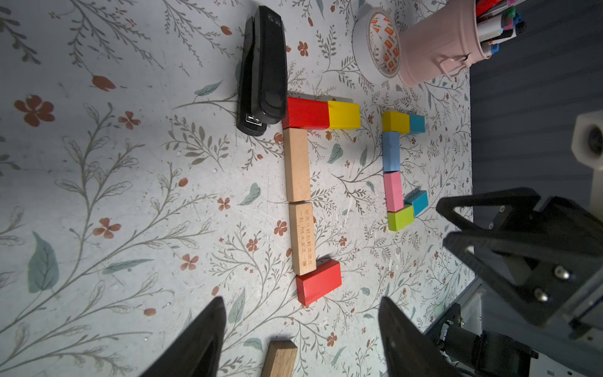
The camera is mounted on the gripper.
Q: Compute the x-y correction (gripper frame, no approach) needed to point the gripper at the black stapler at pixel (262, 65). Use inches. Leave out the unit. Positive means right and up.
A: [-1.2, 3.7]
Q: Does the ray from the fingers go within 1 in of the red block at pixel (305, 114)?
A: Nope.
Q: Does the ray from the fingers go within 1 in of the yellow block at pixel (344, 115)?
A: Nope.
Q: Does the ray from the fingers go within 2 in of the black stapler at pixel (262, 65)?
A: Nope.
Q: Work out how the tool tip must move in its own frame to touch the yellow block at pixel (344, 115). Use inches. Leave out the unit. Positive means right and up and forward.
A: [2.2, 1.7, 8.7]
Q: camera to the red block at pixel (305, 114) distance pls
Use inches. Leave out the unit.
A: 9.3
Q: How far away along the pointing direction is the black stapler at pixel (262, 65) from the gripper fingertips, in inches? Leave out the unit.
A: 5.4
